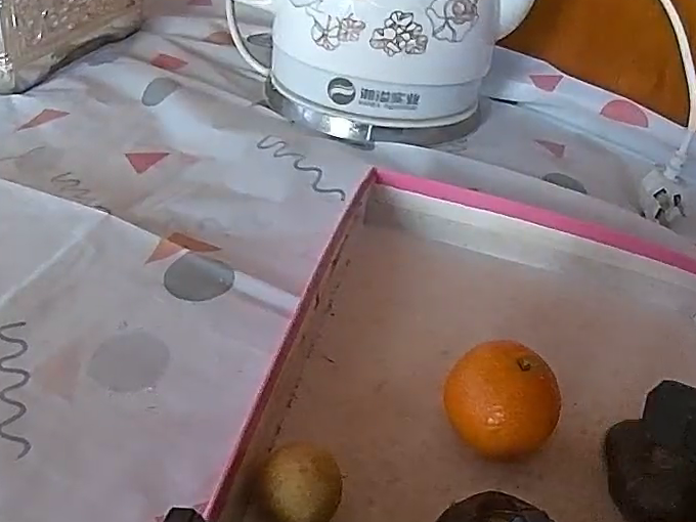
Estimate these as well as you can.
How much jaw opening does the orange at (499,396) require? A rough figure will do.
40 millimeters

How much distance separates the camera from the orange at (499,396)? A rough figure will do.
198 millimeters

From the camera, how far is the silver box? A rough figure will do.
349 millimeters

